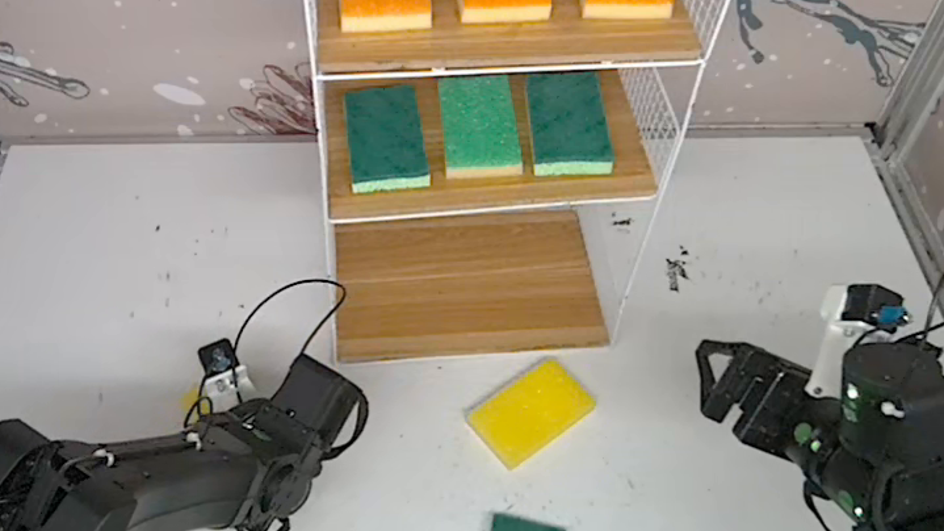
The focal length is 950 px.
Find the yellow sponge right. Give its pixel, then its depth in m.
(521, 417), 0.965 m
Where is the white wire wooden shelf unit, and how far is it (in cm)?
(510, 45), 72.9 cm
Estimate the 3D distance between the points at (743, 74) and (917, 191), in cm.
27.5
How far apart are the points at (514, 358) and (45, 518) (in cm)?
59.5
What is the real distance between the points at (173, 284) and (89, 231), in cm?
12.9
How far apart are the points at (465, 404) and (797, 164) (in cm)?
54.5
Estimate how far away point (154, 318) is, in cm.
107.1
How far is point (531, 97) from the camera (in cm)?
89.8
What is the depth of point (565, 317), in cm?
106.5
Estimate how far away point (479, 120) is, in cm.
87.9
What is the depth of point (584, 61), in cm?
72.2
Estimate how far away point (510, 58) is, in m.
0.716
